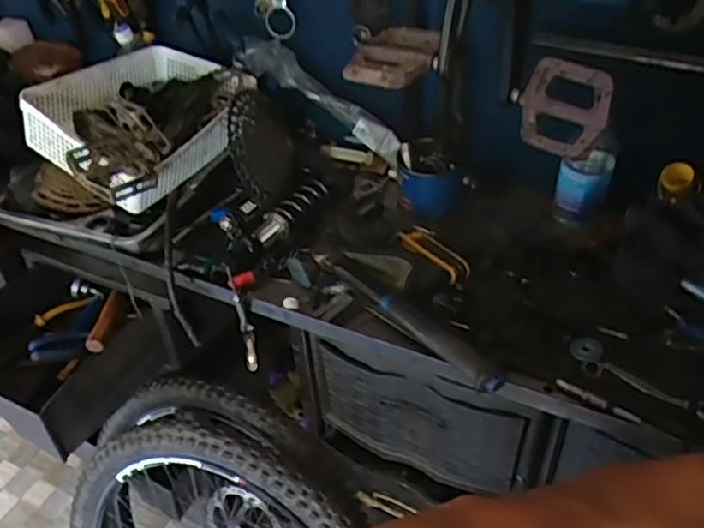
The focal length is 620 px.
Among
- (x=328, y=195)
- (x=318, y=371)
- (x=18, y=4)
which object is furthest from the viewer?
(x=18, y=4)

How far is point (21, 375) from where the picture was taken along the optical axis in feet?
3.566

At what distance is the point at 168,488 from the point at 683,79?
3.926ft

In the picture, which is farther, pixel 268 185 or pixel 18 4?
pixel 18 4

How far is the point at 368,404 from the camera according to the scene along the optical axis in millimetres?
903

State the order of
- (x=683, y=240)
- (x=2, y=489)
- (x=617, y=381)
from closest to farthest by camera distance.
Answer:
(x=617, y=381)
(x=683, y=240)
(x=2, y=489)

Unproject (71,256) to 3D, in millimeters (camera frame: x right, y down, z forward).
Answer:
(-493, -13, 1081)

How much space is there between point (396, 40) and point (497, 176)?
372 mm

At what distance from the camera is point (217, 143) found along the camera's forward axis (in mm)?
978

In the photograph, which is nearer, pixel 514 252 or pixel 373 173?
pixel 514 252

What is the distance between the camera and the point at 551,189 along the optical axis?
1035 mm

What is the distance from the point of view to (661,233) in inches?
33.26

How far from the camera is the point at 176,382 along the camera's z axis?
1.090 metres

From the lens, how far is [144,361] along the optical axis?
3.682 ft

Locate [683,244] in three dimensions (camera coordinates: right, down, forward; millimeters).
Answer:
(443, -26, 841)

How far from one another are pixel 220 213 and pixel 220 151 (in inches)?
3.88

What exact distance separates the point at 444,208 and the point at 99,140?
0.537m

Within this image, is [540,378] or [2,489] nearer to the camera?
[540,378]

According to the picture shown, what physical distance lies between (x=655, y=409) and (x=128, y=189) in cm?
69.8

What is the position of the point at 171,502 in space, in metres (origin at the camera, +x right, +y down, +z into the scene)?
(-0.387, 0.512, 1.320)

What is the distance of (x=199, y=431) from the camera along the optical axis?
3.163ft

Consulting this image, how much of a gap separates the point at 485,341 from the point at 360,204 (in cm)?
38.4

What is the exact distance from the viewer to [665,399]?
0.704m
